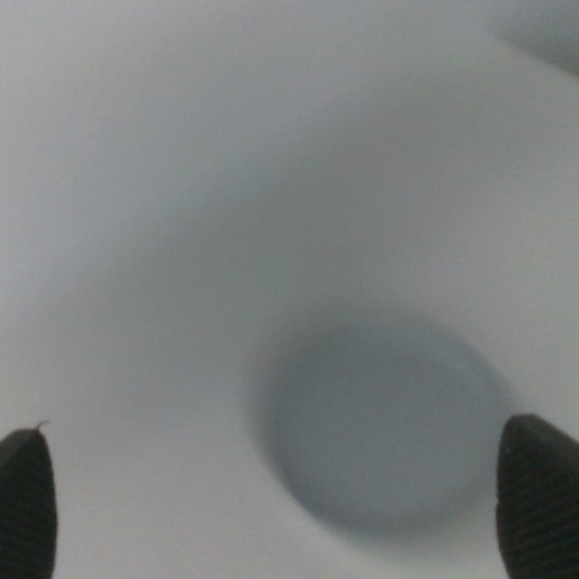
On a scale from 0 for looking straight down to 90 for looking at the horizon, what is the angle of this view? Around 45°.
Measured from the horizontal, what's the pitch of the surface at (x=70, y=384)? Around 0°.
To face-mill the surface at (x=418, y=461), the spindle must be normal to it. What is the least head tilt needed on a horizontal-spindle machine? Around 90°.
